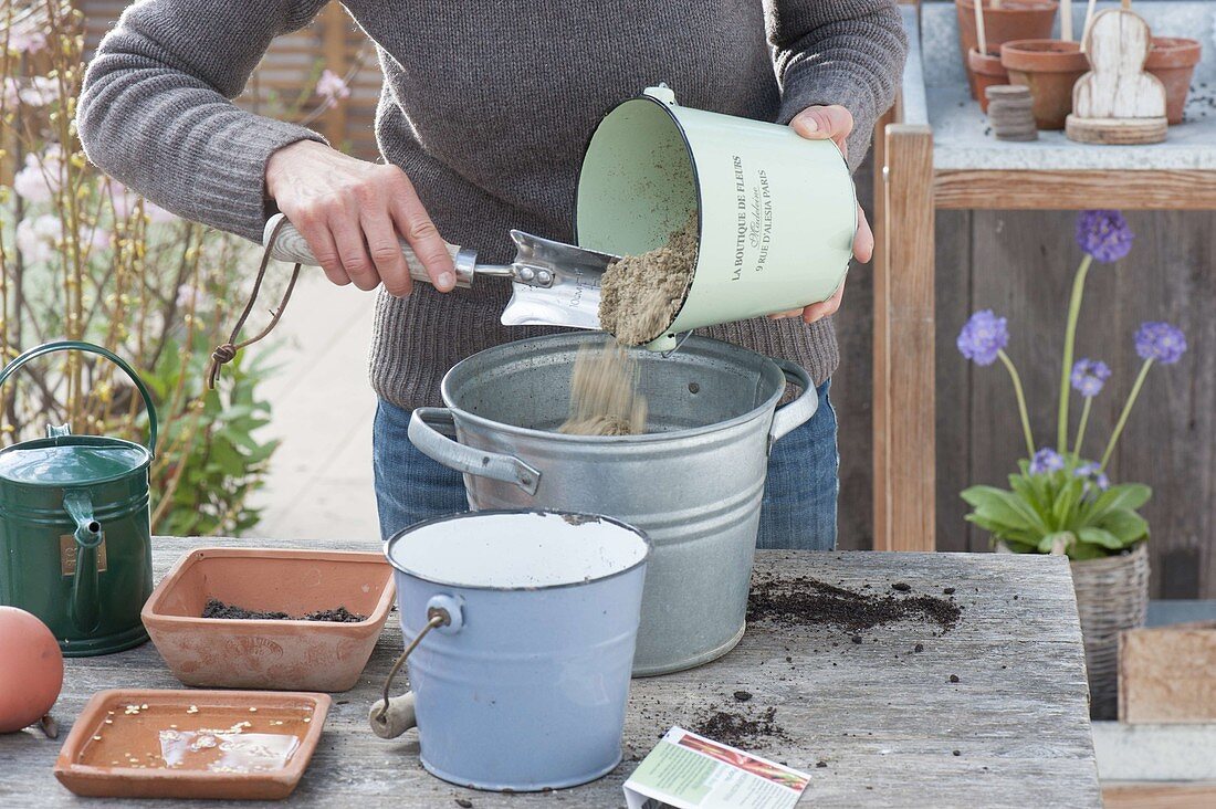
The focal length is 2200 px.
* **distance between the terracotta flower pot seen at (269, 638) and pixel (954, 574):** 0.57 m
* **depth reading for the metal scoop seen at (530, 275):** 1.71 m
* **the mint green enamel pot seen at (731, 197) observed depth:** 1.60 m
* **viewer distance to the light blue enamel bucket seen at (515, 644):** 1.43 m
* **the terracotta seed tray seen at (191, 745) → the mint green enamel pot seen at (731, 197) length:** 0.54 m
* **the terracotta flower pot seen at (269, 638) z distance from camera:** 1.58 m
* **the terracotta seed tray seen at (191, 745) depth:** 1.50 m
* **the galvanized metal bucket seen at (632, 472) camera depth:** 1.56 m
